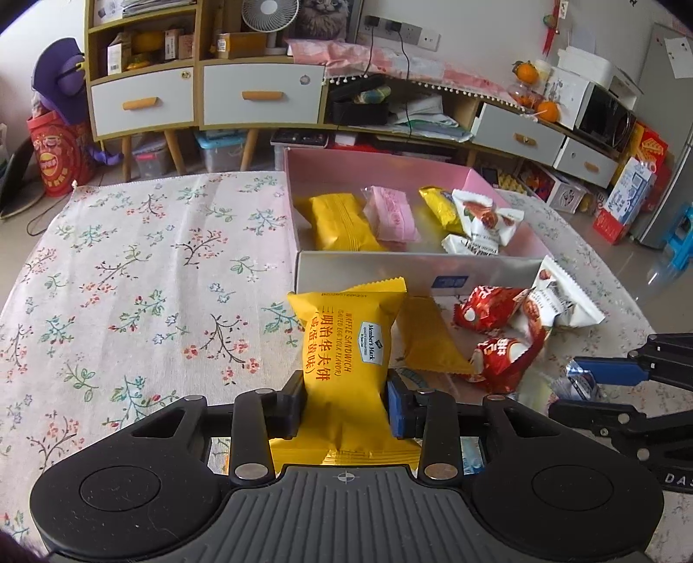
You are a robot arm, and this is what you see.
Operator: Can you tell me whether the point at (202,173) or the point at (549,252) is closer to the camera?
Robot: the point at (549,252)
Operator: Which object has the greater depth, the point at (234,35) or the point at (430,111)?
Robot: the point at (430,111)
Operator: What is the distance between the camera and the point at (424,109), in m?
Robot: approx. 0.983 m
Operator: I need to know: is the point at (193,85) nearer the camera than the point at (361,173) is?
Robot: no
